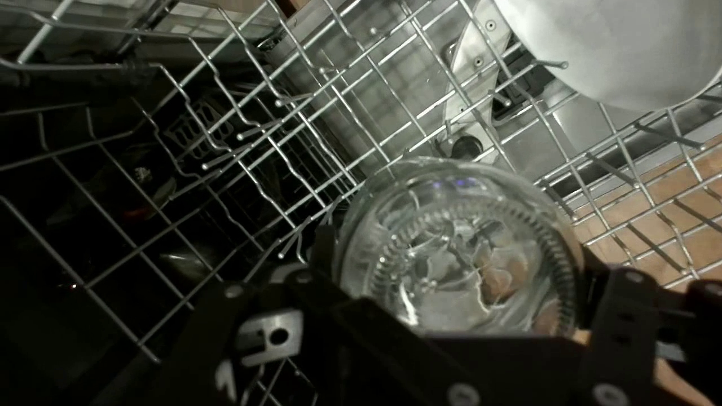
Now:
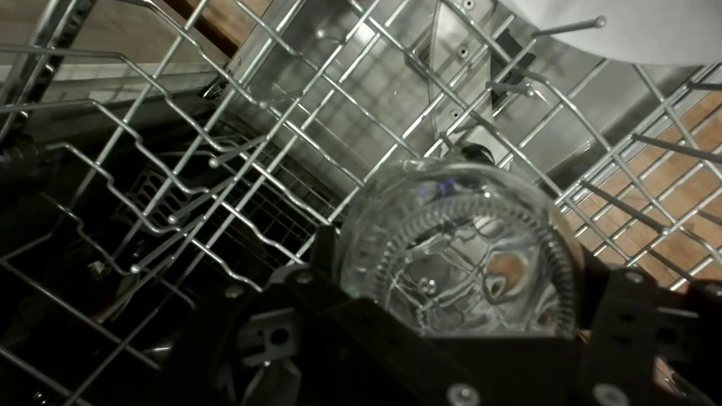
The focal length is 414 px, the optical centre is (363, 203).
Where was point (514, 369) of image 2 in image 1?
on the gripper
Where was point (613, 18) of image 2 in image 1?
[581, 63]
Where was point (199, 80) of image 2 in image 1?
[257, 32]
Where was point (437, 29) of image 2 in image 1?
[462, 40]
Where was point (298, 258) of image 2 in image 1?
[316, 193]
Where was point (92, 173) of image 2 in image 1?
[174, 91]
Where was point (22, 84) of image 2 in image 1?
[148, 15]
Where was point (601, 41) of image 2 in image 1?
[573, 78]
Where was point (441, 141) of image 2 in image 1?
[444, 127]
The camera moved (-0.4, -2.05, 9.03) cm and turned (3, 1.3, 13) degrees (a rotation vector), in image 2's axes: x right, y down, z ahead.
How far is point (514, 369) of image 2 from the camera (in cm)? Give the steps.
In image 1: it moves with the camera, so can't triangulate
Estimated depth ≈ 8.6 cm
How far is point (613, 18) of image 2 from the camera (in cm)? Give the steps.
In image 1: (581, 63)
Lens distortion: small
With the camera's turn undone = (581, 63) rotated by (-3, -1.3, -13) degrees = (532, 45)
Parallax in x = 532 − 613 = -81 px
Pixels from centre = 532 − 363 = 169 px
Depth = (focal length × move right − pixels from centre × move ahead) ÷ parallax = (414 × (-0.4) − 169 × 9.03) ÷ (-81) = (-165.6 − 1526.07) ÷ (-81) = -1691.67 ÷ (-81) = 20.9 cm
